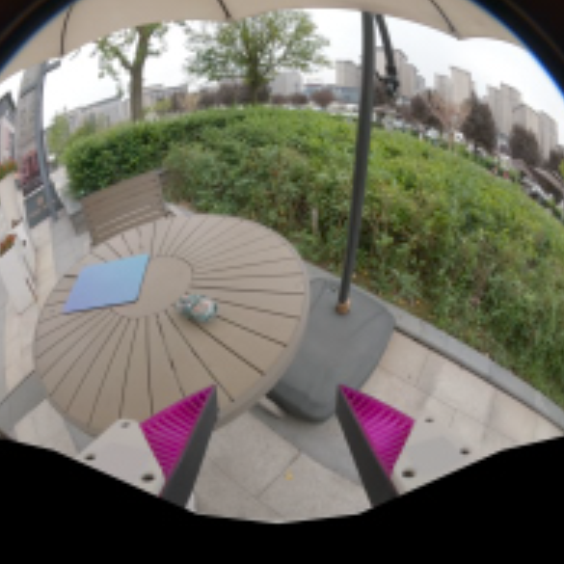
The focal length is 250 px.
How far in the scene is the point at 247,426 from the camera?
1059 mm

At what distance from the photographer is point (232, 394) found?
384mm

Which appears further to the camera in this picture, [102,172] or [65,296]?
[102,172]

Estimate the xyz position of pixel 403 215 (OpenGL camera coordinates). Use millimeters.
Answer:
(778, 434, -1455)

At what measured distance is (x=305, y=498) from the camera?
0.776 metres

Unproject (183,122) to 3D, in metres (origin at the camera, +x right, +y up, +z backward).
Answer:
(-1.549, 2.571, -3.226)

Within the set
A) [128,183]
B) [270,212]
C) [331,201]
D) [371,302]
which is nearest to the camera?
[128,183]

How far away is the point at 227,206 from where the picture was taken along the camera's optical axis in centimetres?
254.8

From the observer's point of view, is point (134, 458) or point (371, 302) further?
point (371, 302)

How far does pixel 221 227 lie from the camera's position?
0.821 metres

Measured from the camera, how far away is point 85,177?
245.7cm

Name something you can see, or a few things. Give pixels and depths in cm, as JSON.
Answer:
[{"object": "light blue mat", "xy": [108, 282], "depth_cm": 59.0}, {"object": "parasol pole", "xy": [360, 174], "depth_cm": 86.7}, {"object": "round slatted wooden table", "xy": [157, 334], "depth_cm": 47.3}, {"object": "green hedge", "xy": [389, 189], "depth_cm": 145.3}, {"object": "small grey mouse", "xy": [201, 310], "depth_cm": 49.6}]

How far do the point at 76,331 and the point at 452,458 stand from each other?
2.278 ft

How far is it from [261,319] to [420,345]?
4.313 ft

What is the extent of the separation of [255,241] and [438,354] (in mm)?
1347

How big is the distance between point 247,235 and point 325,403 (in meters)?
0.784

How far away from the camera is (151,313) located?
516mm

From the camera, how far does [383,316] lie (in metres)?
1.410
